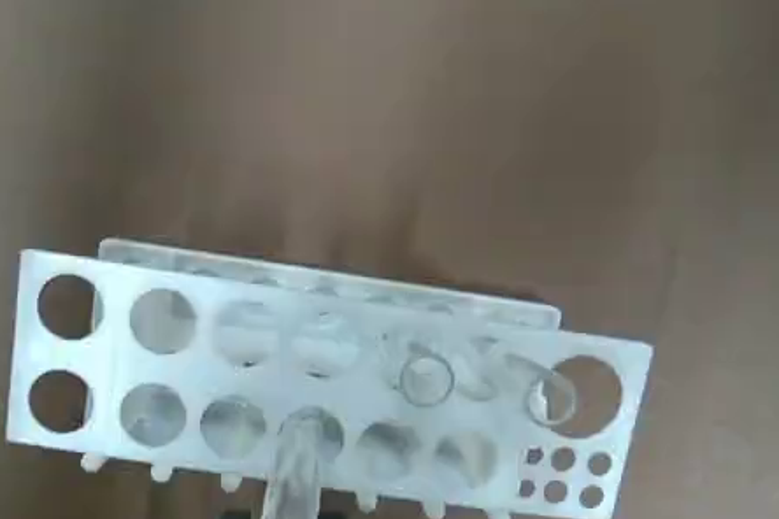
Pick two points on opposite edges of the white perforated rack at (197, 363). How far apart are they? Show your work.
Real size: about 22.1 cm
Edges: (14, 341), (633, 430)
Size in pixels = sqrt((633 - 14)^2 + (430 - 341)^2) = 625 px
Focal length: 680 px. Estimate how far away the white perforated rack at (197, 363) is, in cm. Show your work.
Depth = focal length * real size / size in pixels = 680 * 22.1 / 625 = 24.0 cm
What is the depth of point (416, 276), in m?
0.33
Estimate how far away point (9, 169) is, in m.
0.32
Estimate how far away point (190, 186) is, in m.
0.32
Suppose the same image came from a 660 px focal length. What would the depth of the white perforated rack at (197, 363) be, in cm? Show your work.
Depth = focal length * real size / size in pixels = 660 * 22.1 / 625 = 23.3 cm
